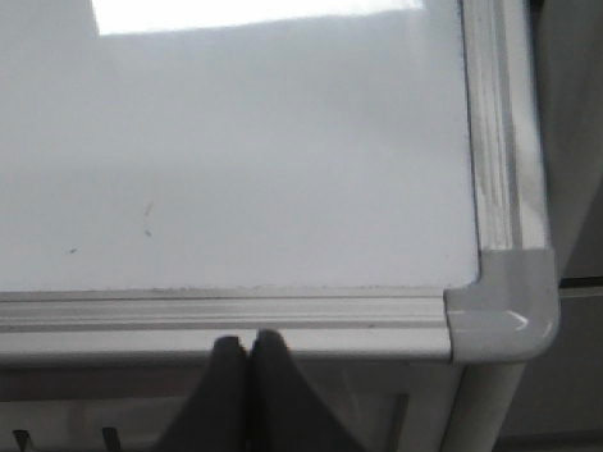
<question>What does the grey plastic corner cap measure across?</question>
<answer>3.1 centimeters</answer>
